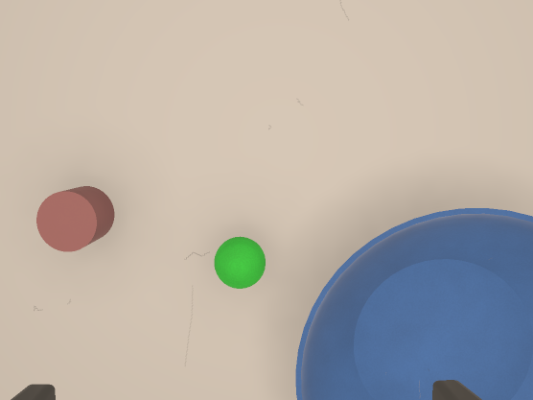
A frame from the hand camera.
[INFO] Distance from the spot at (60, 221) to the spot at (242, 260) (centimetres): 8.9
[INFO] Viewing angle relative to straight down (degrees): 7
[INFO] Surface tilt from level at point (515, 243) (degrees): 51
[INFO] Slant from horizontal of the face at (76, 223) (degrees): 0
